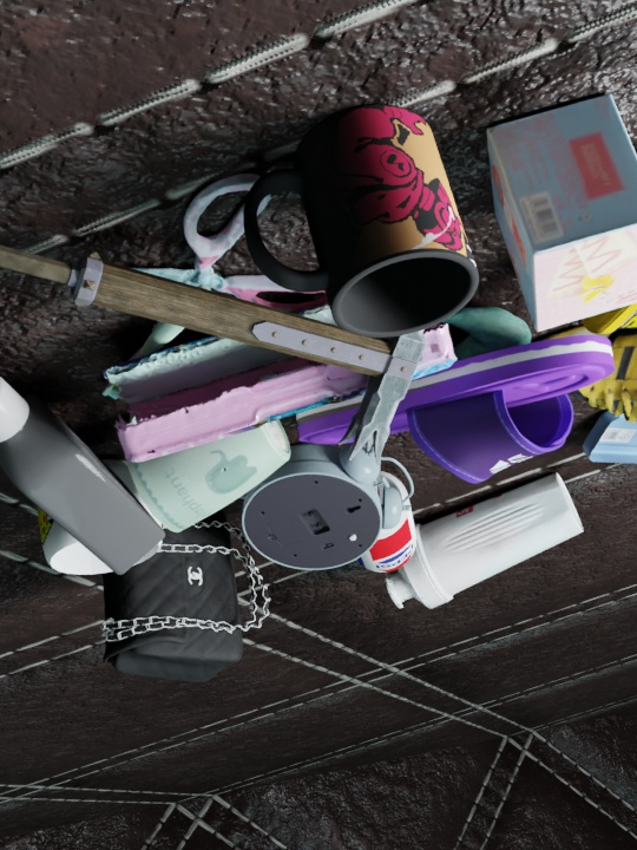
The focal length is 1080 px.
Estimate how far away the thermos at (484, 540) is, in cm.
120.8
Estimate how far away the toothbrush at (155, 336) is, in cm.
71.4
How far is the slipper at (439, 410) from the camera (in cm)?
82.0
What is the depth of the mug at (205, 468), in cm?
81.4
